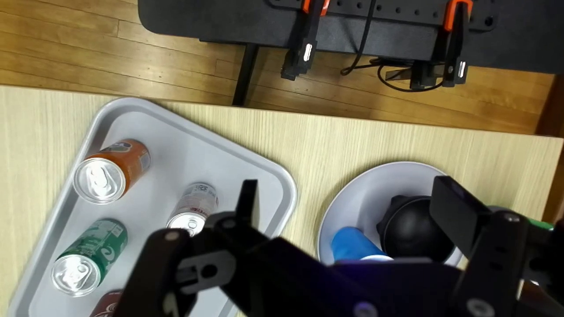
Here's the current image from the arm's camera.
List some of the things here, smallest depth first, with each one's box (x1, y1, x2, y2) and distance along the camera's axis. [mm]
orange soda can: [73, 139, 150, 204], 354 mm
green soda can: [51, 219, 128, 297], 372 mm
silver soda can: [167, 183, 219, 236], 410 mm
gray tray: [7, 98, 297, 317], 462 mm
blue cup: [331, 227, 387, 262], 480 mm
gray round plate: [317, 162, 462, 265], 520 mm
black bowl: [377, 195, 454, 262], 529 mm

